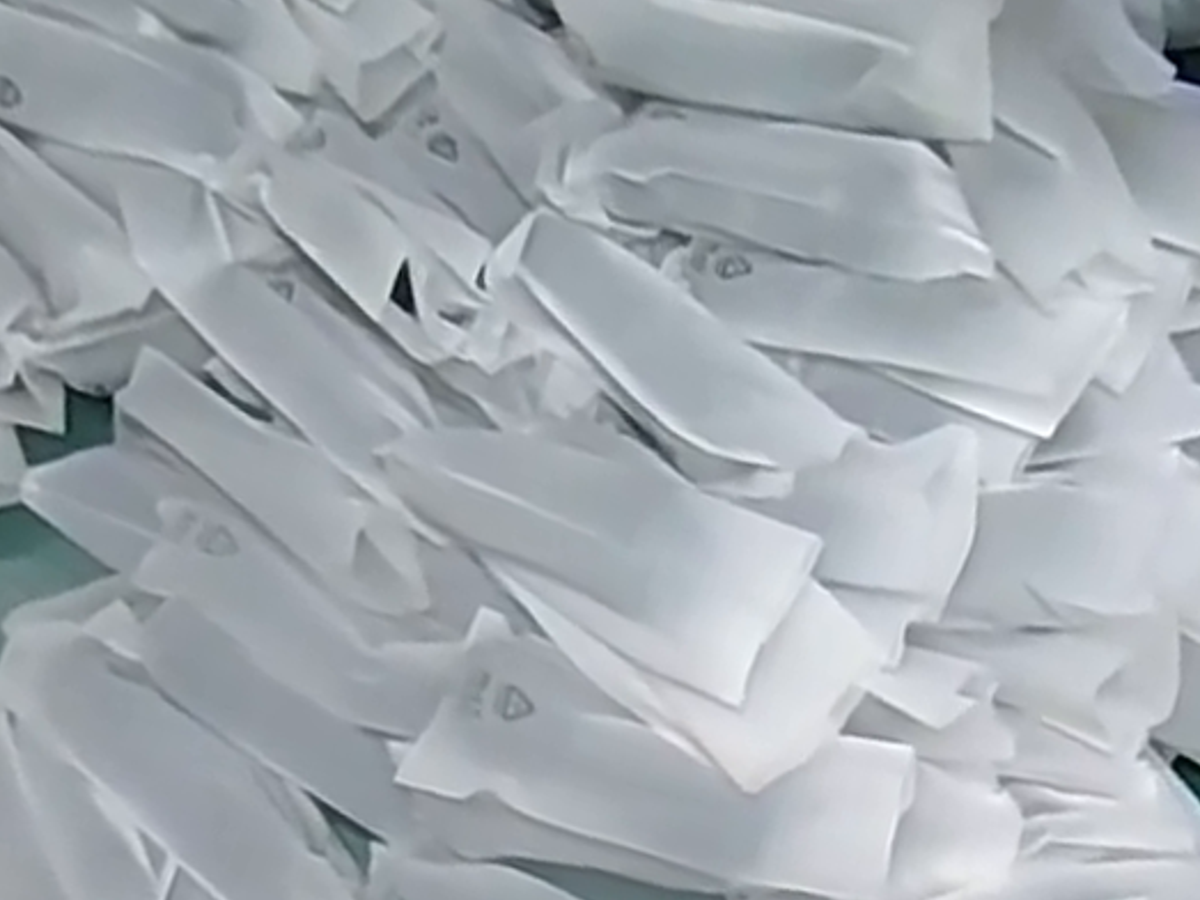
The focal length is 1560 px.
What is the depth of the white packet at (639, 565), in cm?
49.3
